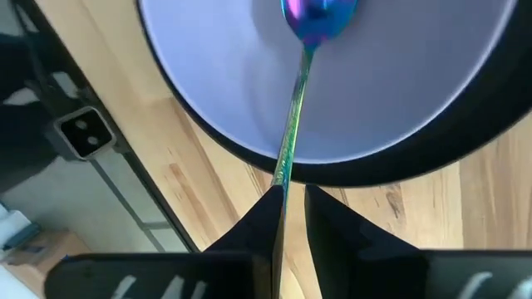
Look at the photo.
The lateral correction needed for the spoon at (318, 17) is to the right.
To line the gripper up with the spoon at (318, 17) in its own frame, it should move 2 cm right and 7 cm up.
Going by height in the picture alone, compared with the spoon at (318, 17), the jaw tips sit lower.
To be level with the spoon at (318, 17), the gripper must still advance 8 cm.
